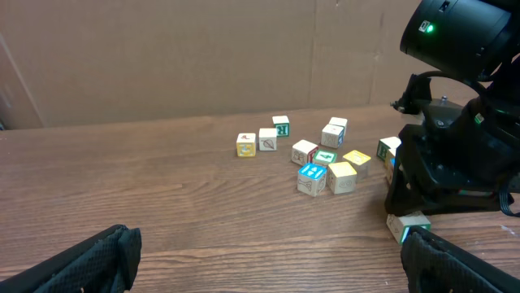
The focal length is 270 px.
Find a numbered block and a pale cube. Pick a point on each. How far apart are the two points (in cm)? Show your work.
Numbered block: at (400, 224), depth: about 28.3 cm
Pale cube: at (268, 133), depth: about 46.7 cm
Offset in the image plane: about 17.4 cm
Depth offset = 46.7 - 28.3 = 18.4 cm
Distance = sqrt(offset in the image plane^2 + depth offset^2) = sqrt(17.4^2 + 18.4^2) = 25.3 cm
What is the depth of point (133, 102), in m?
0.625
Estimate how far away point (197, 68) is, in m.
0.587
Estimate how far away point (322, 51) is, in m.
0.574
